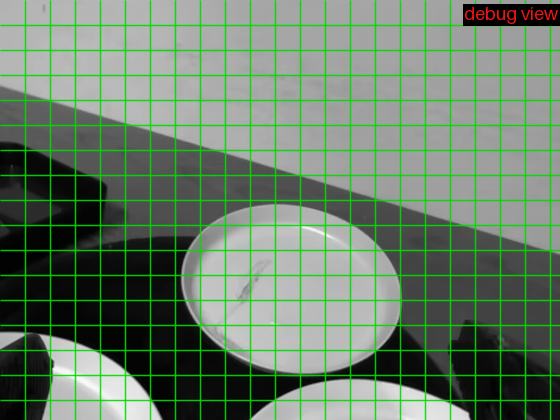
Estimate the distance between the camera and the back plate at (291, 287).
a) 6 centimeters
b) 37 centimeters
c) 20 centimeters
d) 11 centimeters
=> b) 37 centimeters
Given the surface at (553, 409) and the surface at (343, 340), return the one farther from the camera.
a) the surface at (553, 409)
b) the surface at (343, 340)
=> b) the surface at (343, 340)
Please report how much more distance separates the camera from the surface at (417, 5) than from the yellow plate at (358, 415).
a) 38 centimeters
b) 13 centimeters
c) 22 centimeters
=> c) 22 centimeters
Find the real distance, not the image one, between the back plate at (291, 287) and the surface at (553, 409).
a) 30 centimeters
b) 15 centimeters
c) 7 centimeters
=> a) 30 centimeters
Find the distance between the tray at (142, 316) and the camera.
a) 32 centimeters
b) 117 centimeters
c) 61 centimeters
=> a) 32 centimeters
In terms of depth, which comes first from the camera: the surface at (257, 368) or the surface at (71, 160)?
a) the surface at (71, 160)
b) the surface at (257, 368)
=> b) the surface at (257, 368)
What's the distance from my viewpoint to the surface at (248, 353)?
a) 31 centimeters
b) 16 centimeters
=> a) 31 centimeters
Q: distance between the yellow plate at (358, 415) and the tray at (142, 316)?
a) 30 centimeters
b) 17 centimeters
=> b) 17 centimeters
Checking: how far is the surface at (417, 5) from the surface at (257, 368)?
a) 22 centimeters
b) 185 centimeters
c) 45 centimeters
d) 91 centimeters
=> c) 45 centimeters
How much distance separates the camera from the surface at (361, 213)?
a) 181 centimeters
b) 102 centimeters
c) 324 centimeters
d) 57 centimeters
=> d) 57 centimeters
